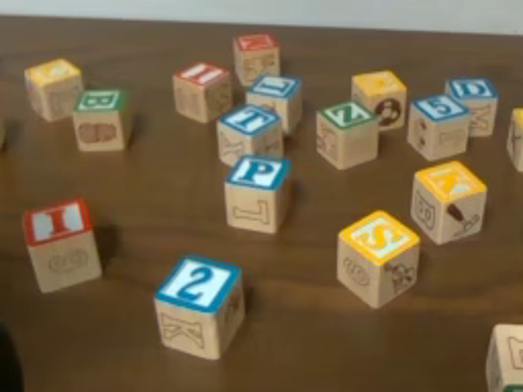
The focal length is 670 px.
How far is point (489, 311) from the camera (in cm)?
31.9
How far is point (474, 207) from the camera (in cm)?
35.3
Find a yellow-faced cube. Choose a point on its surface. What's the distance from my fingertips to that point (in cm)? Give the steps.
Where the fingertips would meet: pixel (343, 375), depth ≈ 9.5 cm
Yellow-faced cube: pixel (376, 243), depth ≈ 31.2 cm
Forward = object depth - fingertip depth = 31.2 - 9.5 = 21.7 cm
Right of the fingertips ≈ 1.5 cm
Down from the fingertips ≈ 1.8 cm
Total distance = sqrt(forward^2 + right^2 + down^2) = sqrt(21.7^2 + 1.5^2 + 1.8^2) = 21.8 cm
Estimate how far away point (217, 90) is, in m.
0.458
